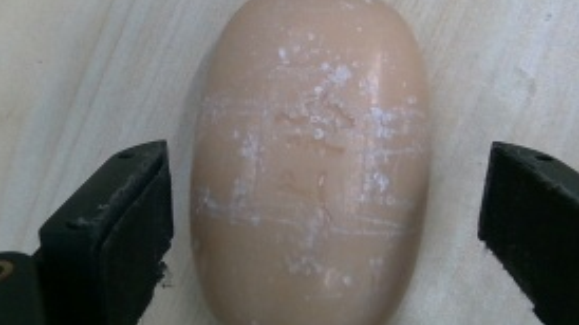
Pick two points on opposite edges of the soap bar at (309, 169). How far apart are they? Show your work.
Physical size: about 5.7 cm
Edges: (195, 158), (428, 182)
Size in pixels = sqrt((428 - 195)^2 + (182 - 158)^2) = 234 px
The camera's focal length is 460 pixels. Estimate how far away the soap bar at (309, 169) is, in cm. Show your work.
Depth = focal length * physical size / size in pixels = 460 * 5.7 / 234 = 11.2 cm
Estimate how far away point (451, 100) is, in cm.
13.2
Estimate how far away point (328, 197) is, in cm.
10.4
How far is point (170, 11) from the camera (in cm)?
13.6
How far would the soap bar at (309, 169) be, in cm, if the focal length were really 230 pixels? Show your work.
Depth = focal length * physical size / size in pixels = 230 * 5.7 / 234 = 5.6 cm
